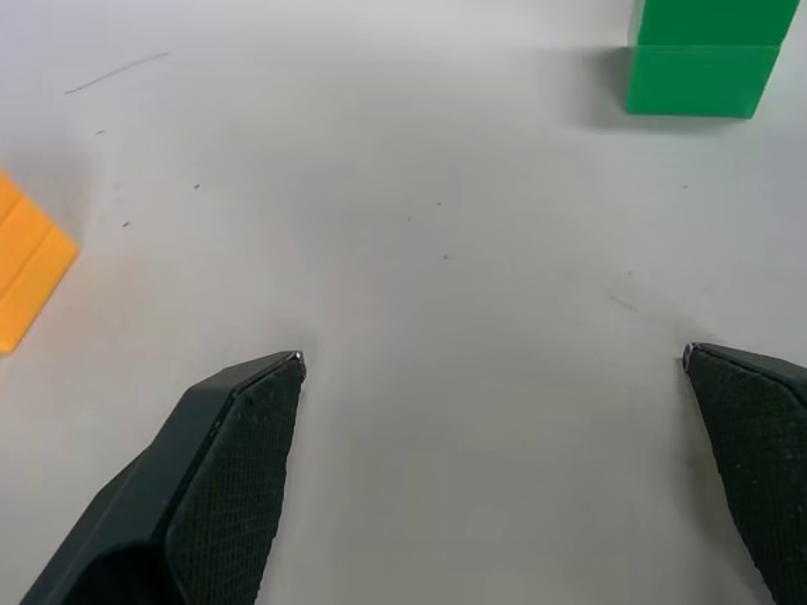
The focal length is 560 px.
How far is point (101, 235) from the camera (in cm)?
13.7
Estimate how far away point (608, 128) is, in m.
0.139
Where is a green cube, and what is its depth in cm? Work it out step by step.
Position in the image: (676, 78)
Opposite edges: (631, 78), (766, 82)
Size in pixels = √((766 − 631)² + (82 − 78)²) = 135 px
True size ≈ 3.1 cm
Depth = focal length × true size ÷ size in pixels = 560 × 3.1 ÷ 135 = 12.9 cm
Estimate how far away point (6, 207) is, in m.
0.111
